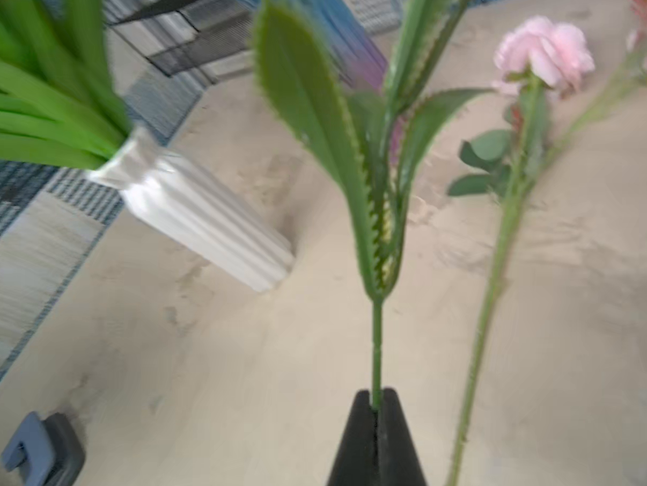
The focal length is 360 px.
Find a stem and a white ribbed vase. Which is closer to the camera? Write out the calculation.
Stem: at (376, 390), depth: about 9.3 cm
White ribbed vase: at (172, 193), depth: about 28.3 cm
Depths: 9.3 < 28.3
Answer: stem
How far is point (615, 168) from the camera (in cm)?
28.4
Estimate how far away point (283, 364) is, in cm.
32.5
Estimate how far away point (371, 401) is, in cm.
8.9
